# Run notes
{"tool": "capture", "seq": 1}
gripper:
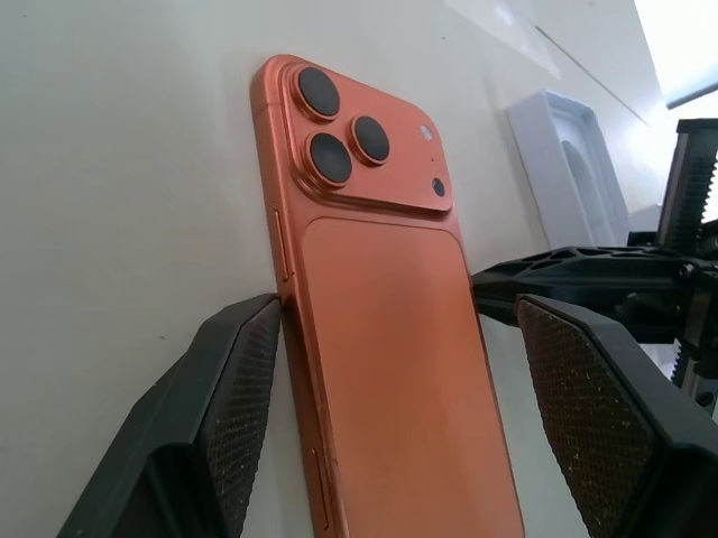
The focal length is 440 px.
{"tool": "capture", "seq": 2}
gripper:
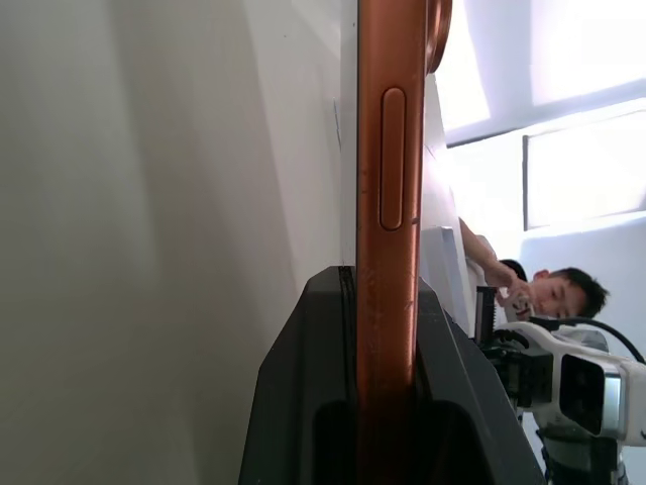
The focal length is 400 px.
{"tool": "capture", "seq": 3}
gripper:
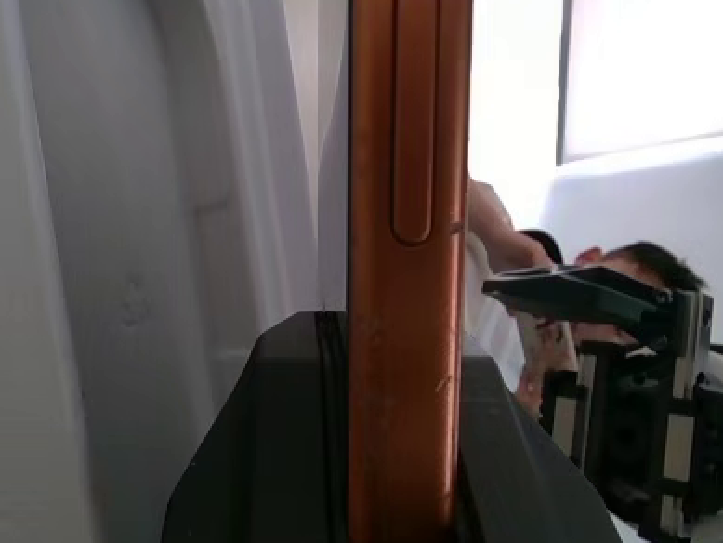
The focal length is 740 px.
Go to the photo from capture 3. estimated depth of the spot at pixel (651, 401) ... 24.3 centimeters.
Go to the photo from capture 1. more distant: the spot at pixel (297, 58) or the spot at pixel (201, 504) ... The spot at pixel (297, 58).
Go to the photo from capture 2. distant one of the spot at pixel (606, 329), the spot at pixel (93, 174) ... The spot at pixel (606, 329).
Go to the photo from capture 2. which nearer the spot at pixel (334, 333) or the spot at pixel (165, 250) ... The spot at pixel (334, 333).
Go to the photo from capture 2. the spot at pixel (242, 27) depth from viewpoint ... 16.6 centimeters.
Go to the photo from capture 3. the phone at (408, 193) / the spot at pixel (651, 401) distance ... 20.7 centimeters.
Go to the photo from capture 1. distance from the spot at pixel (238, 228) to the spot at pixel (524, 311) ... 7.0 centimeters.
